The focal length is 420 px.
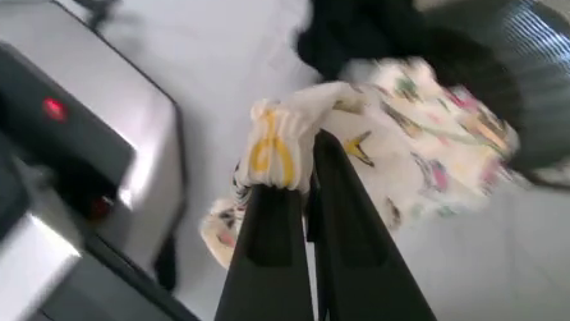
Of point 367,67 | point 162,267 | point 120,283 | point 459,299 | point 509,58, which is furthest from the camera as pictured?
point 459,299

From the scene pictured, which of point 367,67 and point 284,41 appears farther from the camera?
point 284,41

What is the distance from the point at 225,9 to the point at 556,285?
40.78 inches

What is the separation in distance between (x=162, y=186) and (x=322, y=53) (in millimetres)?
291

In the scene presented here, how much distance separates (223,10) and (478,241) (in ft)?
2.61

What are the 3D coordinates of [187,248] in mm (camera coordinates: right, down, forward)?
(-203, 181, 842)

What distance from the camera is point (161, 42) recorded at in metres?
0.85

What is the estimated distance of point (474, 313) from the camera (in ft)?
3.25

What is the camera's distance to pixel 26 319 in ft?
1.06

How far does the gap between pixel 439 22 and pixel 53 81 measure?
681mm

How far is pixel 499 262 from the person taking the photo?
101.3 cm

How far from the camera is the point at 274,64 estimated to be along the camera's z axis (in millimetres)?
908

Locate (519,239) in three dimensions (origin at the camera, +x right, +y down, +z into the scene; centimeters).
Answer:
(56.9, 19.3, 103.4)

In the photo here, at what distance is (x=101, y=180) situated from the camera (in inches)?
23.00

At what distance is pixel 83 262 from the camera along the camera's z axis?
0.33 m

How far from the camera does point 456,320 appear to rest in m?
0.98

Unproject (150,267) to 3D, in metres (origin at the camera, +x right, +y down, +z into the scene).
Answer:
(-0.198, 0.156, 0.593)

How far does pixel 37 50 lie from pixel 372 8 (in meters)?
0.46

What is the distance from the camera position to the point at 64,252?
1.061 ft

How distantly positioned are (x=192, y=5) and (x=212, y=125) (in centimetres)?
26.5

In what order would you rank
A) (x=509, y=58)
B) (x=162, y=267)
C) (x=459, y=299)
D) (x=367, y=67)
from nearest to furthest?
(x=367, y=67) → (x=162, y=267) → (x=509, y=58) → (x=459, y=299)

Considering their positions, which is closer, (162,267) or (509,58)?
(162,267)

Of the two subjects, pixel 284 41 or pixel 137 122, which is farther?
pixel 284 41
